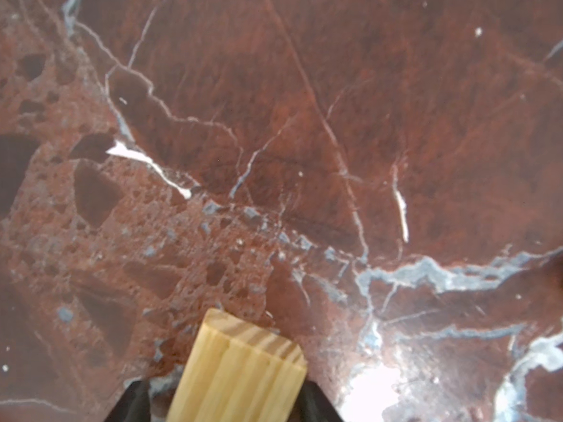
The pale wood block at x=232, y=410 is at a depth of 3 inches.
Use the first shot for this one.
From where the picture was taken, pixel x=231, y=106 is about 4 inches away.
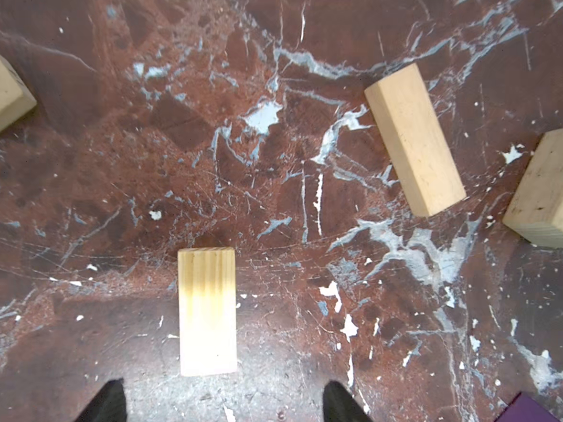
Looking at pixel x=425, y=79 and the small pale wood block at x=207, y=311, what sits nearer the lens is the small pale wood block at x=207, y=311.
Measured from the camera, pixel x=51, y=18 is 6 inches away.
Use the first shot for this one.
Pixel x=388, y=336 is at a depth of 4 inches.
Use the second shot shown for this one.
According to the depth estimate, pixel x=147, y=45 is 6 inches from the camera.
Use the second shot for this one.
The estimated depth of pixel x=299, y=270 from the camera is 7 inches.
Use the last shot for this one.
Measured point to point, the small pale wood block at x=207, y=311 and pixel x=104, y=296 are 2 inches apart.
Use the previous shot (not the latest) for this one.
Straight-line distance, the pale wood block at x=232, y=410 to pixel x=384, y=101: 3 inches.
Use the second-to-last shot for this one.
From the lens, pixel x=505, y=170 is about 4 inches away.
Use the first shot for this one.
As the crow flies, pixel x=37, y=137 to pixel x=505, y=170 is 5 inches.
